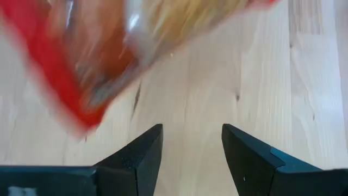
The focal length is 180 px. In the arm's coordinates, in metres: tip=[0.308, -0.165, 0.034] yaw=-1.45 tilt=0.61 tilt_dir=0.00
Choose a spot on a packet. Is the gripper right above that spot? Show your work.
Packet: pixel (103, 60)
Spot straight below the gripper: (184, 134)
Gap right in the picture ≈ -0.073 m
Gap up in the picture ≈ 0.066 m
Picture right, in the arm's axes = (cos(yaw), sin(yaw)) = (cos(-1.45), sin(-1.45)) = (0.121, -0.993)
Picture up, in the arm's axes = (-sin(yaw), cos(yaw)) = (0.993, 0.121)
Move = gap right × picture right + gap up × picture up = -0.073 × (0.121, -0.993) + 0.066 × (0.993, 0.121) = (0.057, 0.080) m
Target = tip + move = (0.308, -0.165) + (0.057, 0.080) = (0.365, -0.085) m
Distance to move = √(0.057² + 0.080²) = 0.098 m
Lined up (within 0.02 m)? 0.098 ≥ 0.02, so no
